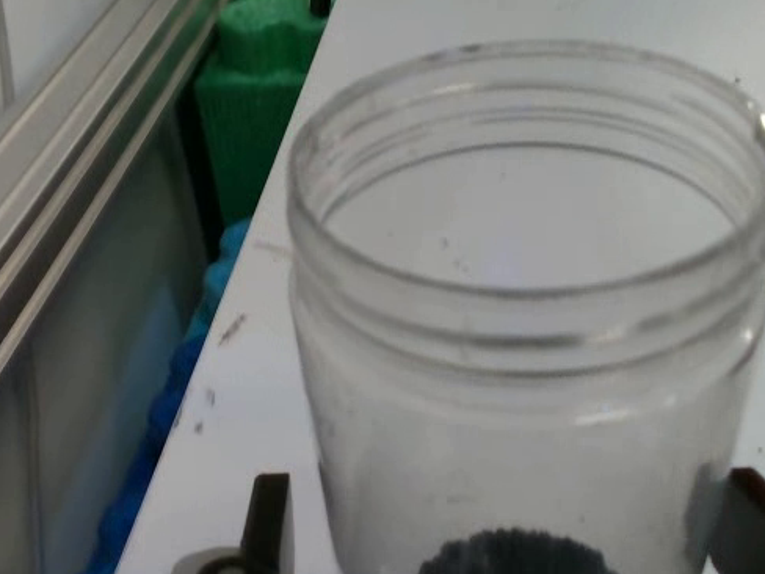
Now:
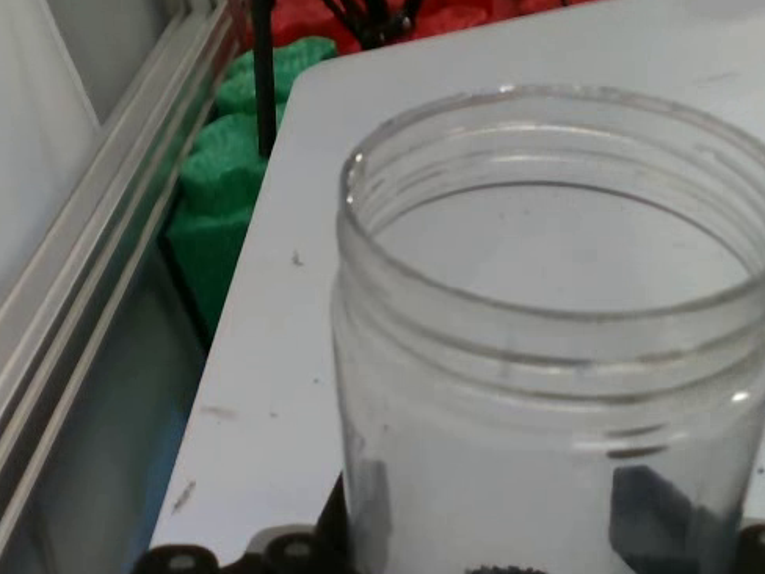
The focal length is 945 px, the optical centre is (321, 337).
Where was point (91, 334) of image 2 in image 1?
[113, 166]
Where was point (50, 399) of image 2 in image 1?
[67, 222]
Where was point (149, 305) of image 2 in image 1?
[156, 163]
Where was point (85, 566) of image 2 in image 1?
[62, 419]
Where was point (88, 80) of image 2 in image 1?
out of view
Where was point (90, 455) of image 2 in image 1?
[81, 305]
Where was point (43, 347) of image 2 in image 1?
[66, 164]
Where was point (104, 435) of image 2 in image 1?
[97, 287]
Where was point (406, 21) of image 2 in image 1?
out of view
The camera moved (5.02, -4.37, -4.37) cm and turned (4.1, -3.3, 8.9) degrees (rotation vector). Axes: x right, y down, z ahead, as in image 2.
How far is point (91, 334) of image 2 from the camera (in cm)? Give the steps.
Match in image 1: (113, 166)
Lens distortion: small
Corrected for the turn = (113, 166) rotated by (-4.1, 3.3, -8.9) degrees = (153, 266)
Shift in y = 266 − 334 = -68 px
Pixels from centre = 266 − 337 = -71 px
Depth = (focal length × move down − pixels from centre × move ahead) ÷ shift = (945 × (-4.37) − (-71) × (-4.37)) ÷ (-68) = (-4129.65 − 310.27) ÷ (-68) = -4439.92 ÷ (-68) = 65.3 cm
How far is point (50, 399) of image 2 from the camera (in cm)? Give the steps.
Match in image 1: (67, 222)
Lens distortion: small
Corrected for the turn = (67, 222) rotated by (-4.1, 3.3, -8.9) degrees = (116, 327)
Shift in y = 327 − 399 = -72 px
Pixels from centre = 327 − 337 = -10 px
Depth = (focal length × move down − pixels from centre × move ahead) ÷ shift = (945 × (-4.37) − (-10) × (-4.37)) ÷ (-72) = (-4129.65 − 43.7) ÷ (-72) = -4173.35 ÷ (-72) = 58.0 cm
